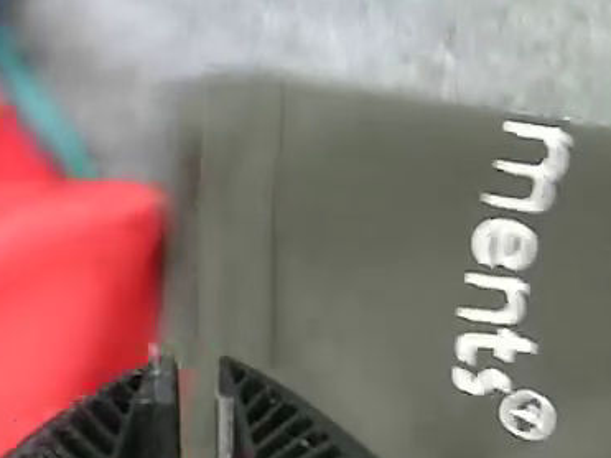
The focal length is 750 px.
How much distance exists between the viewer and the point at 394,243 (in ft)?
0.585

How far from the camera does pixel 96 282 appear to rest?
0.132 metres

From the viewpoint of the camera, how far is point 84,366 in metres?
0.134

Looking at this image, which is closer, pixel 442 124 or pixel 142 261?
pixel 142 261

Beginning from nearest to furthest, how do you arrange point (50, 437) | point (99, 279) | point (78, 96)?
point (50, 437)
point (99, 279)
point (78, 96)

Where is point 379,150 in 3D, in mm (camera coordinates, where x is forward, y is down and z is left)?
(176, -18, -17)

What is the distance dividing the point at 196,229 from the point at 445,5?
0.076 metres

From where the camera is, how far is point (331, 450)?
0.325 feet

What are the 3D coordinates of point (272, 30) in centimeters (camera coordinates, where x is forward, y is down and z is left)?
(17.2, -4.5, 0.8)

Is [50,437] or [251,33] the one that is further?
[251,33]

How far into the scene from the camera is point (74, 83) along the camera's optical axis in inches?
6.52

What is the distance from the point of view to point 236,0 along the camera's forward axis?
0.170 metres

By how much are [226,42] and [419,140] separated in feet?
0.162

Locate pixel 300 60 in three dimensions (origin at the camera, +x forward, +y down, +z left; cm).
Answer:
(17.4, -3.9, 0.1)

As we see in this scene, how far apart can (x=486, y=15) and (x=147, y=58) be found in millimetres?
78

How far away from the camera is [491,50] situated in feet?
0.599

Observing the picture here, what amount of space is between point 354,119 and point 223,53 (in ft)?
0.110

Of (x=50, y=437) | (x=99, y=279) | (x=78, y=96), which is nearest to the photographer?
(x=50, y=437)

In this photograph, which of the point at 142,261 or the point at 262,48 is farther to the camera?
the point at 262,48

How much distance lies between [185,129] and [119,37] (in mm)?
25

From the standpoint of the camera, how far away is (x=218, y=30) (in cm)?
17.0

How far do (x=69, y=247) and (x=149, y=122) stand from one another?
50 millimetres

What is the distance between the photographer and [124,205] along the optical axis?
0.133 metres
